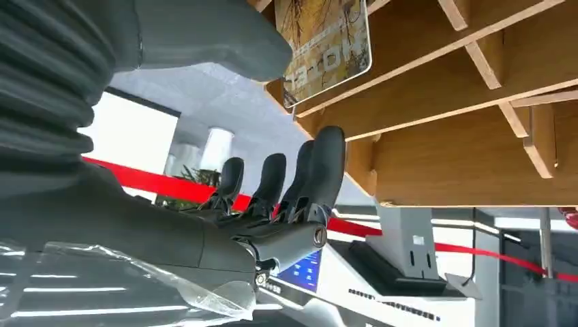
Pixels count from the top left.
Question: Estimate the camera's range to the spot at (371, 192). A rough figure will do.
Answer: 21 centimeters.

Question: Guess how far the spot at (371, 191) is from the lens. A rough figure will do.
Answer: 21 centimeters.

